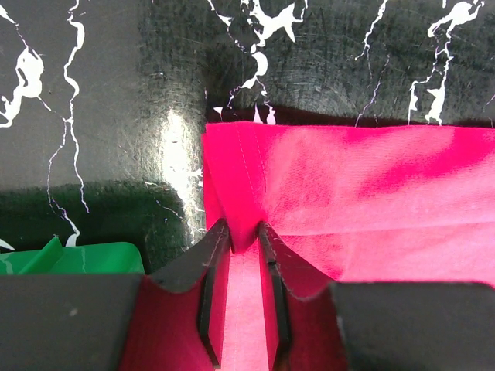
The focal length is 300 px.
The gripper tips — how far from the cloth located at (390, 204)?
about 3.1 inches

